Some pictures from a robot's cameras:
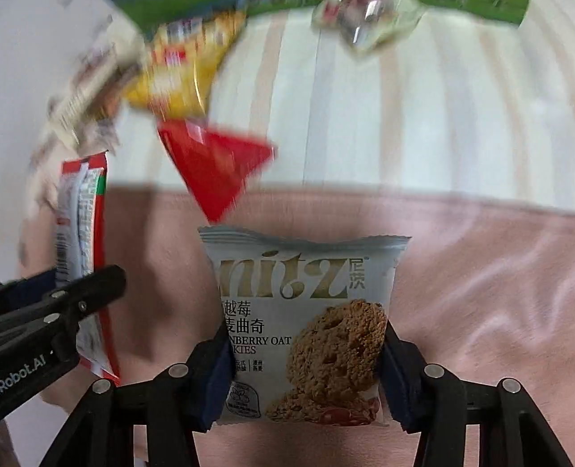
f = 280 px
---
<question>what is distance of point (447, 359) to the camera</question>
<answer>Approximately 11.1 centimetres.</answer>
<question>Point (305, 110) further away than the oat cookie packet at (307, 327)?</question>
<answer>Yes.</answer>
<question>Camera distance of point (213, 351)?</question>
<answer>Approximately 8.3 centimetres.</answer>
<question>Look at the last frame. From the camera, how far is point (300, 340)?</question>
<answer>Approximately 8.8 centimetres.</answer>
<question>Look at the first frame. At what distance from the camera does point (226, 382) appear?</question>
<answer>Approximately 8.2 centimetres.</answer>
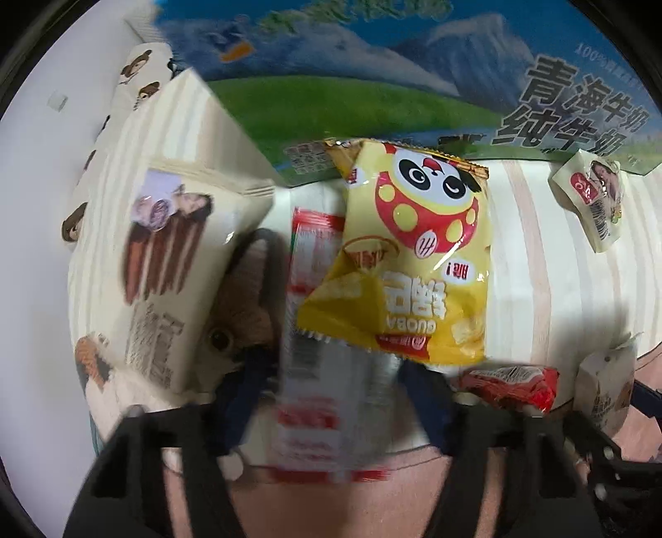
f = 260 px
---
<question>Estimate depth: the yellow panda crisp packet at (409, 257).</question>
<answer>Approximately 9.2 centimetres.</answer>
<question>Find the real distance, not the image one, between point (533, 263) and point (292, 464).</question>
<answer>Approximately 17.9 centimetres.</answer>
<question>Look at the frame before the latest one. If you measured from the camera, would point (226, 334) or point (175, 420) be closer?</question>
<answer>Point (175, 420).</answer>
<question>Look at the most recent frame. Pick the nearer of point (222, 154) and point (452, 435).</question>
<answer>Point (452, 435).</answer>
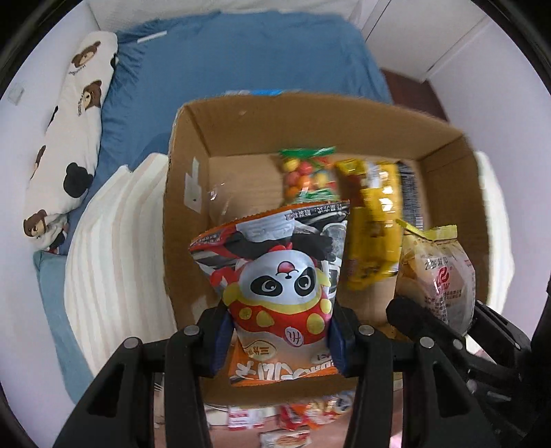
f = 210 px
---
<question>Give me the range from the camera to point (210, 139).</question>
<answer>Approximately 17.3 centimetres.</answer>
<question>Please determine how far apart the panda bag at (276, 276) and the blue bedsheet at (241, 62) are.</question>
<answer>Approximately 75.9 centimetres.</answer>
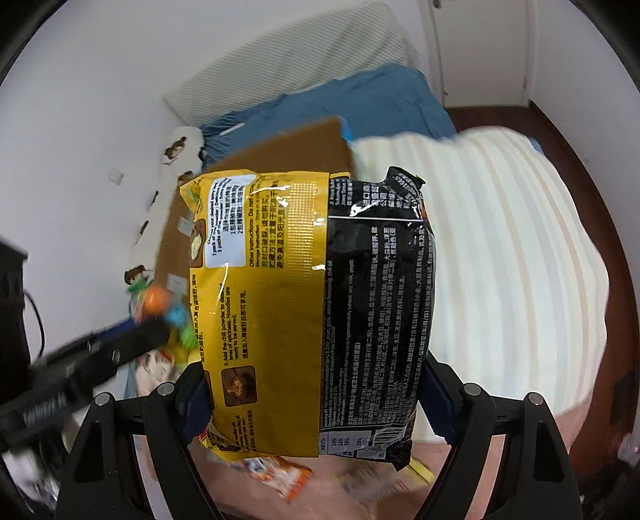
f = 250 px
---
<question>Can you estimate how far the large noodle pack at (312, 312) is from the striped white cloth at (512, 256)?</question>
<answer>Approximately 25.2 centimetres.</answer>
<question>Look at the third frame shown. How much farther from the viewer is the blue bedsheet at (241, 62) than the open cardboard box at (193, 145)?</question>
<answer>Approximately 36.9 centimetres.</answer>
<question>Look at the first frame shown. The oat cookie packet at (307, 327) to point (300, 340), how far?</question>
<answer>Approximately 0.5 centimetres.</answer>
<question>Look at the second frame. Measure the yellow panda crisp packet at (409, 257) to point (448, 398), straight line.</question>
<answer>Approximately 5.3 centimetres.</answer>
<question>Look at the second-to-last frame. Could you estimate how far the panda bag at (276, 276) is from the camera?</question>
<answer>Approximately 8.8 centimetres.</answer>
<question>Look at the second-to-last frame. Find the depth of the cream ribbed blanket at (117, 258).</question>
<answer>Approximately 19.9 centimetres.</answer>
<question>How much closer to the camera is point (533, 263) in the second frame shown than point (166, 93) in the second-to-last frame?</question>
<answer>39.6 centimetres.</answer>
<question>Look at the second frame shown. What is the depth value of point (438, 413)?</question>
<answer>Approximately 6.9 centimetres.</answer>
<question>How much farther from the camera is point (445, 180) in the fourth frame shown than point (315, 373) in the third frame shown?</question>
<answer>16.3 centimetres.</answer>
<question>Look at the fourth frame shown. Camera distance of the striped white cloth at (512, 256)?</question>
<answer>Approximately 20.6 centimetres.</answer>
